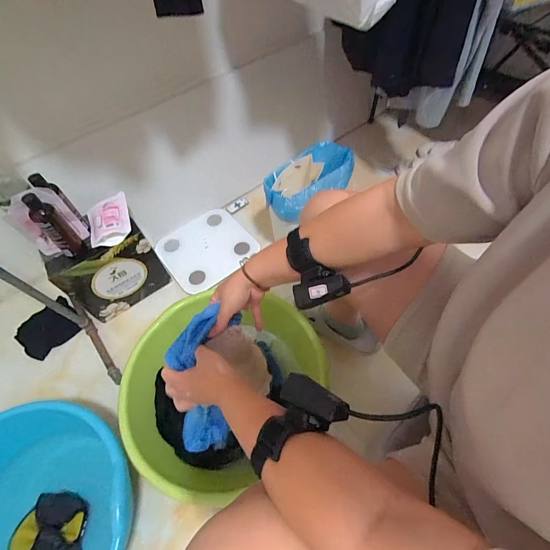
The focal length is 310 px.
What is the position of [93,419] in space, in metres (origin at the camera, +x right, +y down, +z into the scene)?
(-0.394, 0.314, 0.664)

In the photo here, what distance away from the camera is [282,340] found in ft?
2.83

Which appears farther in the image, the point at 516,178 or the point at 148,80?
the point at 148,80

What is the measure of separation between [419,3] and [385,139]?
52.0cm

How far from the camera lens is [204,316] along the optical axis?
0.48m

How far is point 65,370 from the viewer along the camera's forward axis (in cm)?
83.8

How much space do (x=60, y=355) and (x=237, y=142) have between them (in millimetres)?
991

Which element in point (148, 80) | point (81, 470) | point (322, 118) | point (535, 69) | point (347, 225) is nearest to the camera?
point (347, 225)

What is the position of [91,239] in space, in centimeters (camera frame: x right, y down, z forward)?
(-47.5, -9.1, 79.1)

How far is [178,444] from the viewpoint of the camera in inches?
28.87

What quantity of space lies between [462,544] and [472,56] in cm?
102.1

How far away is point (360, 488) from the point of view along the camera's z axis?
0.24 metres

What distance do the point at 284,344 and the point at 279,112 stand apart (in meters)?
0.95

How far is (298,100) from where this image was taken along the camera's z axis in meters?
1.25

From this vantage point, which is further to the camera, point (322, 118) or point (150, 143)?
point (322, 118)

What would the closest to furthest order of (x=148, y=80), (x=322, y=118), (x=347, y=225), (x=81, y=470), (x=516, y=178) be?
(x=516, y=178) < (x=347, y=225) < (x=81, y=470) < (x=148, y=80) < (x=322, y=118)

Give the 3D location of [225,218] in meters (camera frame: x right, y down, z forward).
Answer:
(-0.183, -0.212, 1.141)

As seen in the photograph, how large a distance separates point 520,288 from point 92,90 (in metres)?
1.02

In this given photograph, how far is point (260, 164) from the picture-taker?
55.46 inches

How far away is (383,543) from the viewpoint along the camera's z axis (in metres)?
0.20

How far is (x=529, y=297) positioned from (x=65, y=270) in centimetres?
89.5

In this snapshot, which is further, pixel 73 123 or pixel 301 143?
pixel 301 143

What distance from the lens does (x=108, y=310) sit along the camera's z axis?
932mm
